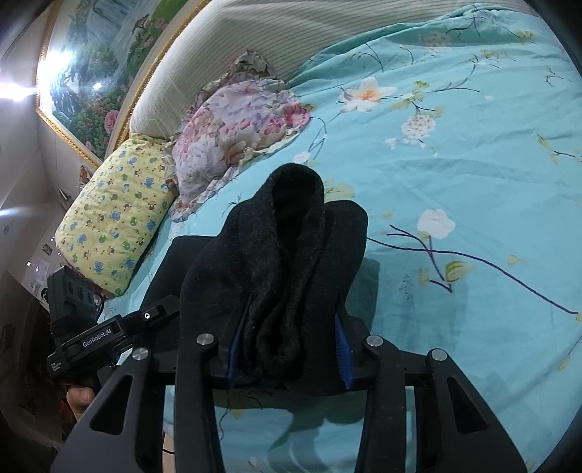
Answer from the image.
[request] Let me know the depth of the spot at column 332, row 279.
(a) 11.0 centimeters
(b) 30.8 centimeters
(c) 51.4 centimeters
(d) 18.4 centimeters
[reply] (a) 11.0 centimeters
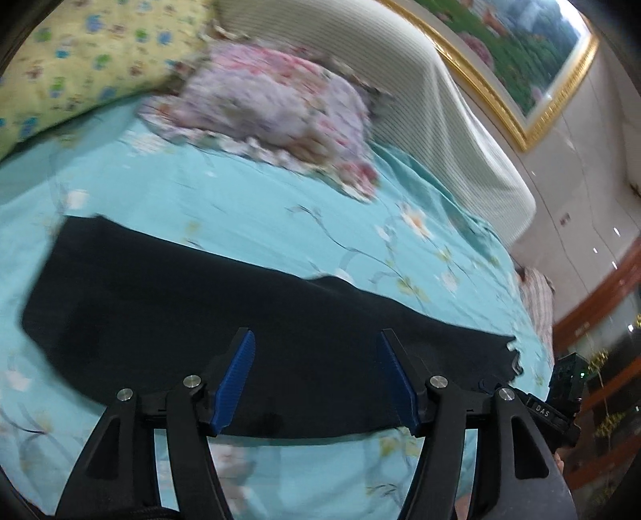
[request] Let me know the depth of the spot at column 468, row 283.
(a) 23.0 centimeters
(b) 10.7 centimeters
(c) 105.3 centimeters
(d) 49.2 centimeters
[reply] (d) 49.2 centimeters
